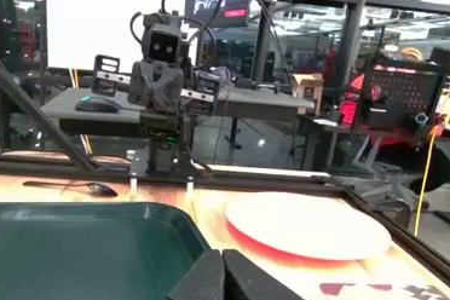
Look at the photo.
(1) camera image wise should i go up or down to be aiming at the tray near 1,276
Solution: Down.
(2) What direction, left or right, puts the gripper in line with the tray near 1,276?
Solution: Left.
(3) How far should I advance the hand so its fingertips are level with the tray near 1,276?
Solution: 0.268 meters.
